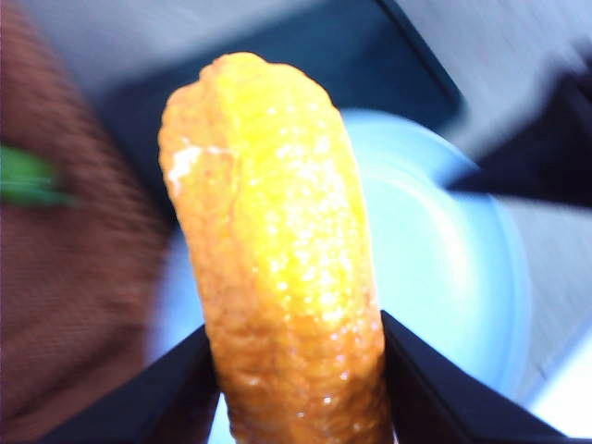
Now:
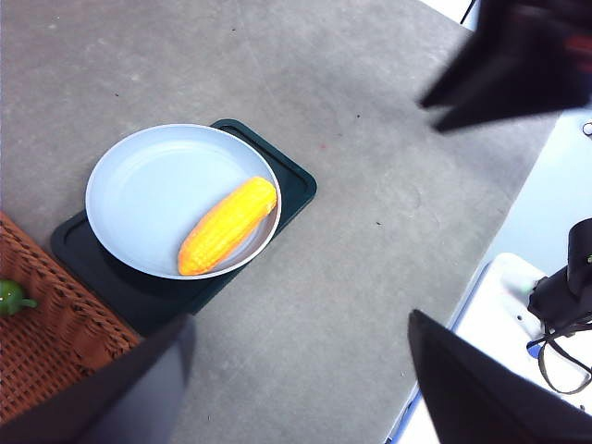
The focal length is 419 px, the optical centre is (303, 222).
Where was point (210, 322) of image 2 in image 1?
hidden
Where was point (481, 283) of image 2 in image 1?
out of view
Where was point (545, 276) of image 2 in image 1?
out of view
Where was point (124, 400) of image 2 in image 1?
on the gripper
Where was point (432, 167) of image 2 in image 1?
out of view
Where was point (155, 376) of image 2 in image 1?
on the gripper
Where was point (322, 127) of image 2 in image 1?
[484, 18]
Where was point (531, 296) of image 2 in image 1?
out of view
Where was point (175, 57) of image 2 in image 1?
out of view
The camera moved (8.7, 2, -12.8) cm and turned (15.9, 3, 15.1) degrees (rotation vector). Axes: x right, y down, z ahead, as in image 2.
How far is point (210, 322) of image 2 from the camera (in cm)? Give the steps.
Same point in image 1: hidden, so can't triangulate
Depth ≈ 41.9 cm
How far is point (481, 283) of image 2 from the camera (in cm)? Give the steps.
Same point in image 1: out of view, so can't triangulate
Depth ≈ 51.2 cm
